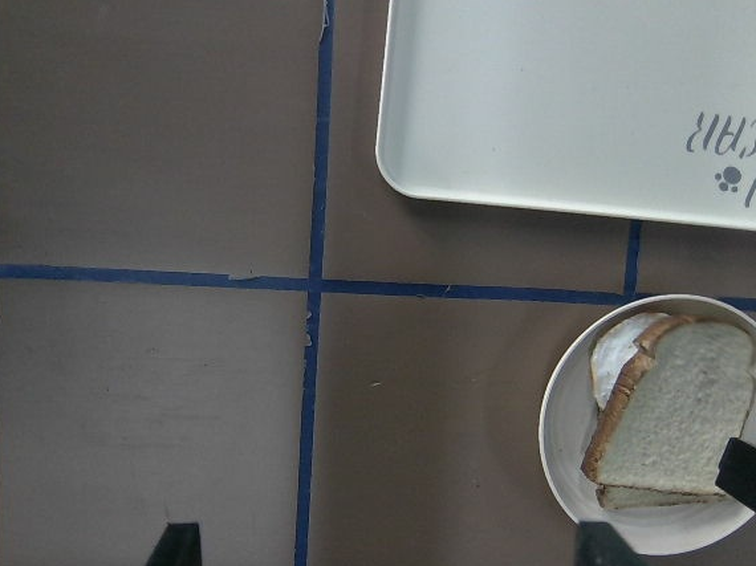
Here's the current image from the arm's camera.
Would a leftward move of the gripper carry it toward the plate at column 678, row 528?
No
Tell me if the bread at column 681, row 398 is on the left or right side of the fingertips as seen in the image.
Right
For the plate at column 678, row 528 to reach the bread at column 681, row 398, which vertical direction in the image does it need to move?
Up
